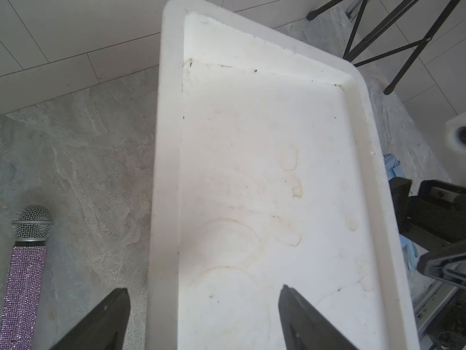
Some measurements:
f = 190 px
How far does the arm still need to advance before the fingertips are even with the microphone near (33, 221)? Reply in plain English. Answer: Along the tool axis, the microphone sits beyond the tool tip by 16.5 cm.
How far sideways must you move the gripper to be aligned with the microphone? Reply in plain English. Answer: Measured left/right from the fingertips, the microphone sits 24.6 cm left.
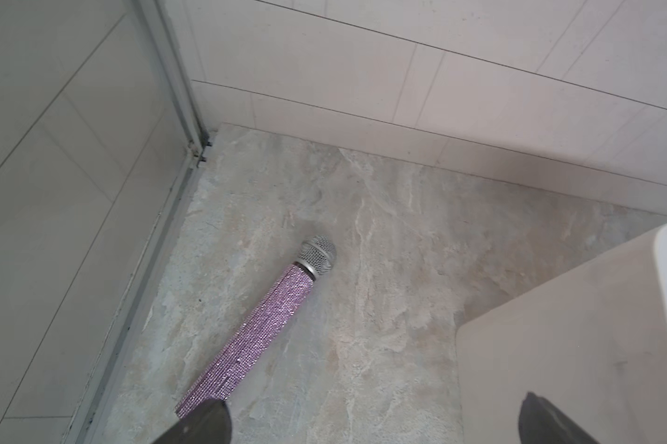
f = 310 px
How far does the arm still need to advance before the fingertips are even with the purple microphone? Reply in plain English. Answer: Along the tool axis, the purple microphone sits beyond the tool tip by 16.3 cm.
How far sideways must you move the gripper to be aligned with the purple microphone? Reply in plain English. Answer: Measured left/right from the fingertips, the purple microphone sits 15.5 cm left.
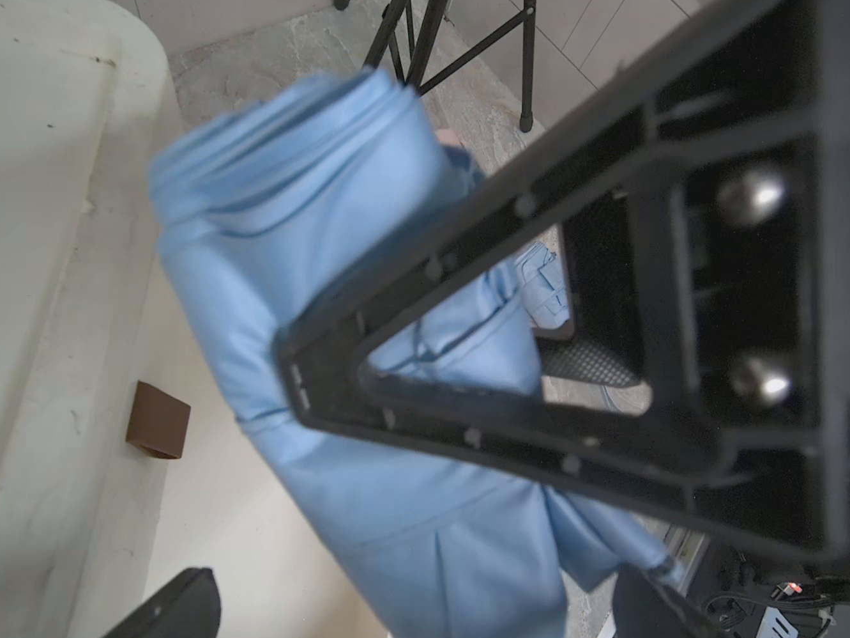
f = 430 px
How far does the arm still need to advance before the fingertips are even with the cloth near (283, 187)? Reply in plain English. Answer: Along the tool axis, the cloth near (283, 187) sits beyond the tool tip by 1.5 cm.
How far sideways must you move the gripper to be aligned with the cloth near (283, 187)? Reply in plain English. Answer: Measured left/right from the fingertips, the cloth near (283, 187) sits 2.3 cm left.
